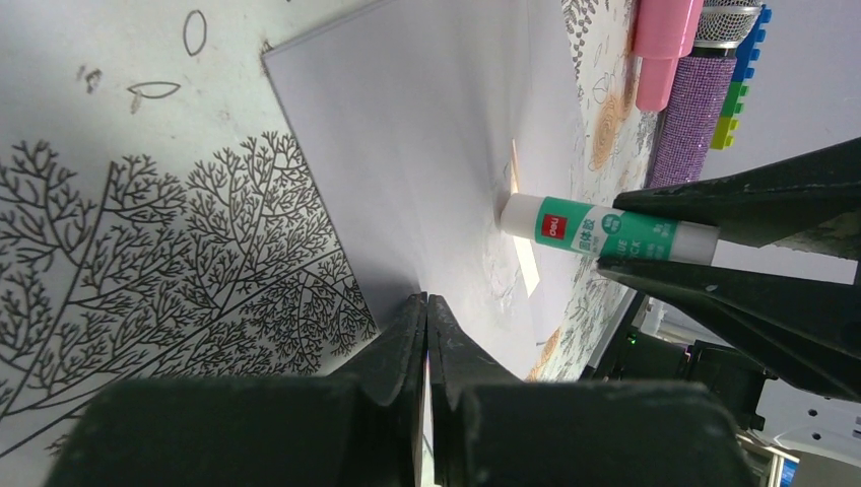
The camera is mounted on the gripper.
* **est. length of the glue stick:** 7.5 centimetres.
* **gripper opening for the glue stick:** 1.8 centimetres.
* **the glue stick camera range:** 15.7 centimetres.
